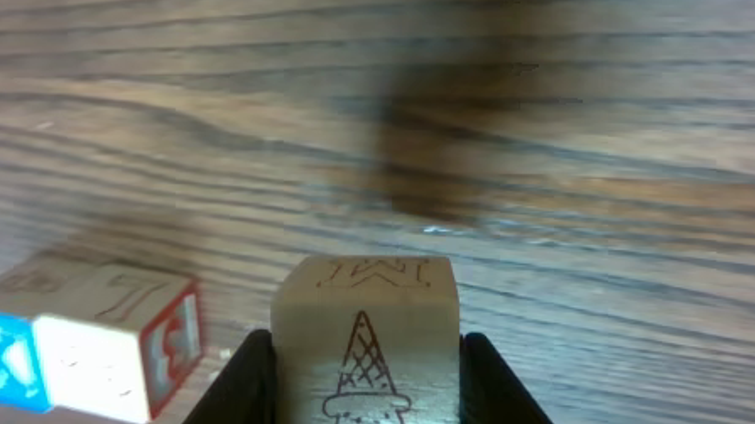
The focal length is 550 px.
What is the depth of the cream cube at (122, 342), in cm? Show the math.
True size ≈ 4.6 cm
Opposite edges: (32, 326), (200, 357)
Apparent size = sqrt((200 - 32)^2 + (357 - 326)^2) = 171 px
Depth = focal length * true size / apparent size = 550 * 4.6 / 171 = 14.8 cm
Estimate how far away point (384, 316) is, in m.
0.086
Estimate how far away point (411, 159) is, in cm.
13.5
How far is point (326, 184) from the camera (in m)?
0.143
